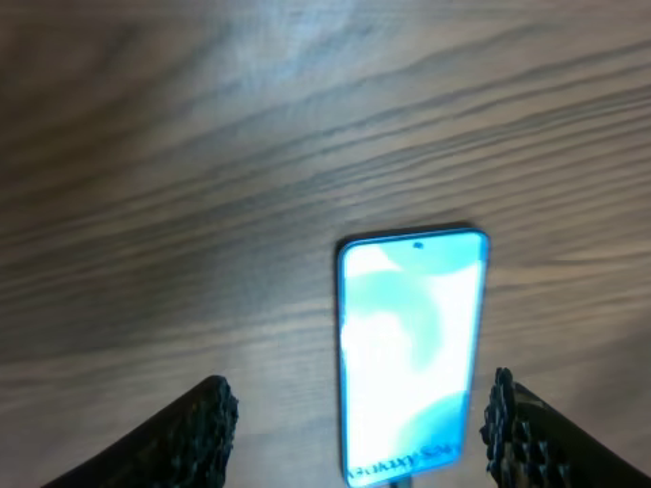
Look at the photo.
Q: What's the camera's distance to the spot at (183, 449)? I need it in inches. Roughly is fine. Answer in JSON.
A: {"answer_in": 3}
Q: Which is the far one, the spot at (185, 44) or the spot at (568, 347)? Answer in JSON.
A: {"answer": "spot at (568, 347)"}
Q: For this image, is the spot at (551, 279) less than 6 inches away from the camera? Answer in JSON.
A: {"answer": false}
Q: If you stretched a string from the spot at (183, 449) straight to the spot at (568, 347), how long would it be? I need it in inches. Roughly is fine. Answer in JSON.
A: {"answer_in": 10}
Q: depth from camera for the spot at (257, 408)
I need it in inches. Roughly is fine. Answer in JSON.
A: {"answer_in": 9}
Q: For this image, determine the depth of the spot at (415, 297). I need it in inches. Roughly is fine. Answer in JSON.
A: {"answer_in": 8}
